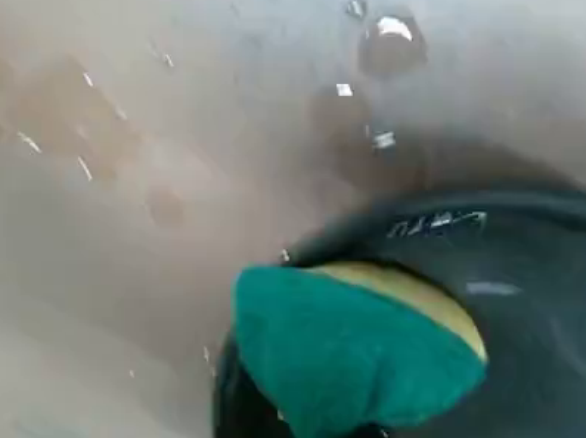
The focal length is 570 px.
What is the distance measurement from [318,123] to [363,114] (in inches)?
0.53

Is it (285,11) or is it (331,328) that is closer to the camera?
(331,328)

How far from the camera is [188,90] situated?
0.572ft

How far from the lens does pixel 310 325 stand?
5.41 inches

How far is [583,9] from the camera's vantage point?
0.454 ft

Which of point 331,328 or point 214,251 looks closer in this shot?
point 331,328

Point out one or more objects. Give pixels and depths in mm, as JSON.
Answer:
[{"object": "black pan", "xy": [585, 379], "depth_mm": 161}, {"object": "sponge", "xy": [352, 351], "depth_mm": 134}]

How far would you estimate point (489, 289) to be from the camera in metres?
0.16

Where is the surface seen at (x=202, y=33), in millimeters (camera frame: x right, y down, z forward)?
(-25, -52, 168)

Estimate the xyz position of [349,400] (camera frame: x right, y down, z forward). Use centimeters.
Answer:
(1.3, 4.3, 13.0)

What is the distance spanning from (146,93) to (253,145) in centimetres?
3.5

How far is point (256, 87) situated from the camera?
0.17 m

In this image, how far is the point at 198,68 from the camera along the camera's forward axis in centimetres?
17.1

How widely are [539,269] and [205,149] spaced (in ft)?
0.34

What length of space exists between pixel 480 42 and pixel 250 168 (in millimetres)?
74

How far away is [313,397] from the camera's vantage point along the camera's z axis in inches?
5.16

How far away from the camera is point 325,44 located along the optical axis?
15.9 cm

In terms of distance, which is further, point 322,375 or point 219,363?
point 219,363
